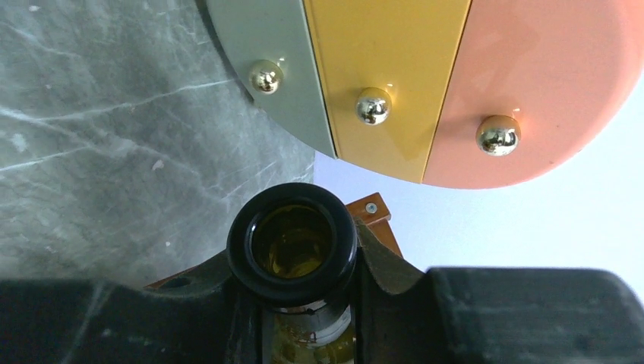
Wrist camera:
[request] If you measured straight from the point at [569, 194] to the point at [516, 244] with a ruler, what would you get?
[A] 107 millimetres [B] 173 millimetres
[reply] A
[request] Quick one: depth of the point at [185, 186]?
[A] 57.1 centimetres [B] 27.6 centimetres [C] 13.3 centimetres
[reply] B
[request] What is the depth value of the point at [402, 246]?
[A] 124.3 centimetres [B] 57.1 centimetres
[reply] B
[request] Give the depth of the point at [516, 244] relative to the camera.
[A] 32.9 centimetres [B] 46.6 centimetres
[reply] B
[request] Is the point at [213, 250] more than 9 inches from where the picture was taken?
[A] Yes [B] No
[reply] A
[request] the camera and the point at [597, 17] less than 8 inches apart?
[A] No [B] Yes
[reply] B
